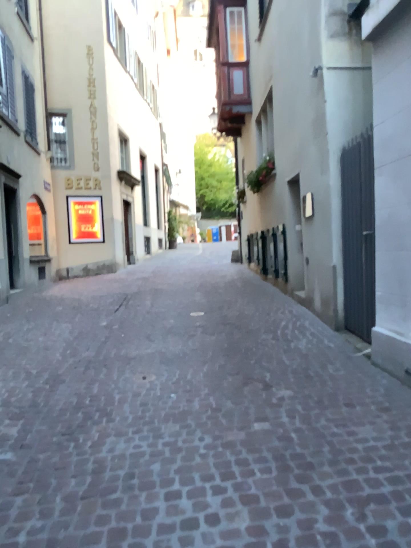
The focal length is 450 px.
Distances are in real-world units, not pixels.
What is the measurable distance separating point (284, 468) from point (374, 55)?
130 inches

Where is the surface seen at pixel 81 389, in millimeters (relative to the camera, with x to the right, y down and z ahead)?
(-1033, 1020, 3803)

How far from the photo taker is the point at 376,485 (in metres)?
2.19

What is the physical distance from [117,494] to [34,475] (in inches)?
22.5

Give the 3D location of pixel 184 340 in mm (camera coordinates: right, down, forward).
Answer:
(-226, 797, 4996)

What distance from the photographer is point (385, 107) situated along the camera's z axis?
3621 mm

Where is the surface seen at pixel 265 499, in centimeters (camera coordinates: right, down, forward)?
(29, 110, 216)

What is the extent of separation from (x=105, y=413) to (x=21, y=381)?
3.53 feet

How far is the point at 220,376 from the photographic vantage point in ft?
12.8

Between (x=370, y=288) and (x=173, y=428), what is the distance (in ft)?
7.58

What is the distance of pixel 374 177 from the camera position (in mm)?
3895

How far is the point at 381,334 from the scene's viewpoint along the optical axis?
3822 mm

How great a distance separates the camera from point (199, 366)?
13.7ft

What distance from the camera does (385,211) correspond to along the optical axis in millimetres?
3721

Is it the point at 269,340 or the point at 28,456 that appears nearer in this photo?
the point at 28,456

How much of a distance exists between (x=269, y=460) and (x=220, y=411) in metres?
0.76

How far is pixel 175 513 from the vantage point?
6.93 feet

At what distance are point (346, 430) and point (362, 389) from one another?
0.68 m

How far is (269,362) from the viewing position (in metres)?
4.23
